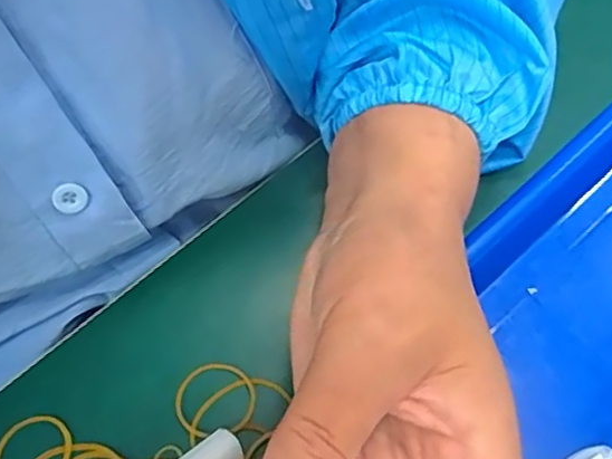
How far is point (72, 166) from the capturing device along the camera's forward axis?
237 mm

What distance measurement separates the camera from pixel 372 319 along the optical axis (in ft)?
0.571

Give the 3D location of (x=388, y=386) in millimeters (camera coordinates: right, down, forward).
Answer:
(22, 42, 173)

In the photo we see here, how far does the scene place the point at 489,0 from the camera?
0.256 meters

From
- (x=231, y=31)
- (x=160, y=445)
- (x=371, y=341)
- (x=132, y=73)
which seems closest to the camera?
(x=371, y=341)

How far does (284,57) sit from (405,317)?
0.393 feet

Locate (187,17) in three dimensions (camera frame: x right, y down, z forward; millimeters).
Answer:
(-40, -72, 221)

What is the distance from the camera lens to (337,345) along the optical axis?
0.575ft

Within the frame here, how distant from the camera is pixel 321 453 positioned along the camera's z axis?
0.171 m

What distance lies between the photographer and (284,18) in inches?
8.93

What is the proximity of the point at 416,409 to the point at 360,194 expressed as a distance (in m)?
0.076

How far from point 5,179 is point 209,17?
0.302ft

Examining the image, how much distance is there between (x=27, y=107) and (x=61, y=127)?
0.52 inches

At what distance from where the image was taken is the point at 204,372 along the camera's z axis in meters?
0.289

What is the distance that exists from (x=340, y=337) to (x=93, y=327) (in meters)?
0.159

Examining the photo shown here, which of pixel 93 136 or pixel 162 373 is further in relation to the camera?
pixel 162 373

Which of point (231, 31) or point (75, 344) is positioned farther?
point (75, 344)

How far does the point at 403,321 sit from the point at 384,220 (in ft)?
0.135

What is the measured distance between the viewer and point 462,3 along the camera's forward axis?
0.867 feet

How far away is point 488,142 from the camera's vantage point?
0.860ft

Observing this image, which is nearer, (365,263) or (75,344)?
(365,263)

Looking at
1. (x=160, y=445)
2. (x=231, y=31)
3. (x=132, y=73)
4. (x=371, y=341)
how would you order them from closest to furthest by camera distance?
(x=371, y=341) → (x=132, y=73) → (x=231, y=31) → (x=160, y=445)

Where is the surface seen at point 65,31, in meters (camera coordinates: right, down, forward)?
(-0.076, -0.063, 0.207)
